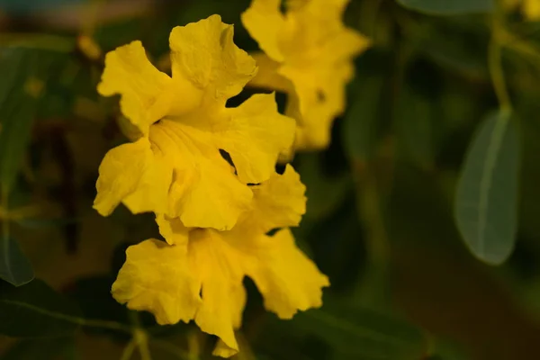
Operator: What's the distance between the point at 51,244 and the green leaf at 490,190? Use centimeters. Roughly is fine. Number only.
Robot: 21
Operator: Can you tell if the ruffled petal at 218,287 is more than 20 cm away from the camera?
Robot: yes
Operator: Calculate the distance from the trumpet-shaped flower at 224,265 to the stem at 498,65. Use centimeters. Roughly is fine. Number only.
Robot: 17
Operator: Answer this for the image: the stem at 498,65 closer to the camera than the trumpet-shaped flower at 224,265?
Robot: no
